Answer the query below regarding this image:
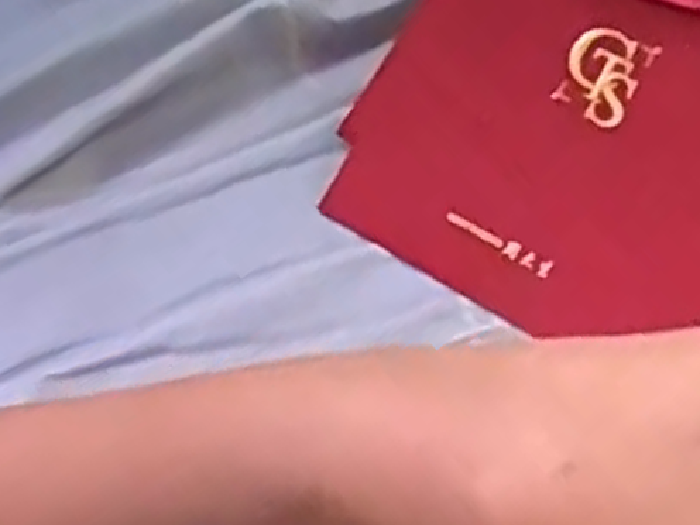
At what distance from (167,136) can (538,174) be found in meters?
0.14

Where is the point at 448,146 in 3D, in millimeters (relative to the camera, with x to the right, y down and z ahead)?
(35, -41, 388)

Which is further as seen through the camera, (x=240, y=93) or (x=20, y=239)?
(x=240, y=93)

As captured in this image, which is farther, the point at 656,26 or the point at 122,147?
the point at 122,147

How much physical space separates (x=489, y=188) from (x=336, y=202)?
57 mm

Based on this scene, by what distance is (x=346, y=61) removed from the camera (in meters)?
0.45

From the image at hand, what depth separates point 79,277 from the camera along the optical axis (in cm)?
40.2

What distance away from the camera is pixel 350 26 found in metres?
0.46

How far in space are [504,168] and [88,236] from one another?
5.93 inches

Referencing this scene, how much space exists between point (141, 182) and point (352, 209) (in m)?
0.08

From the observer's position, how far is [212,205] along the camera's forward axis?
415 mm

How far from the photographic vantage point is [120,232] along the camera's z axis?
40.4 centimetres

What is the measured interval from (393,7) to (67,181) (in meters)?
0.15

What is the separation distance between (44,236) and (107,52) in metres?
0.09

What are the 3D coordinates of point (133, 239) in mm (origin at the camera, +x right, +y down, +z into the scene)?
(-79, -8, 406)

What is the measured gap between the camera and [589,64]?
373 millimetres

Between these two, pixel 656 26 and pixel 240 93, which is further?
pixel 240 93

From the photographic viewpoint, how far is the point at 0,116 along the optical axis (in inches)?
16.79

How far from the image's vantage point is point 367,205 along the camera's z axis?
15.55 inches

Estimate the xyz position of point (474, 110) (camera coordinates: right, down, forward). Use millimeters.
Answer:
(44, -53, 388)

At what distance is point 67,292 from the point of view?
402 millimetres
